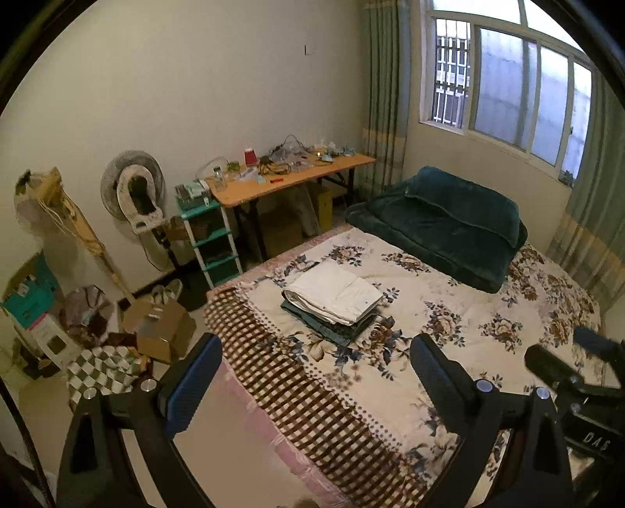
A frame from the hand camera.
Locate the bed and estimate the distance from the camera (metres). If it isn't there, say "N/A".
(x=449, y=332), 0.791 meters
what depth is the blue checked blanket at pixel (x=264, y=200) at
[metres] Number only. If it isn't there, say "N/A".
N/A
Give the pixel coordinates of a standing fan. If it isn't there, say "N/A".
(x=133, y=192)
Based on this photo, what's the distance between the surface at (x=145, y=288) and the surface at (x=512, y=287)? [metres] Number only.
2.432
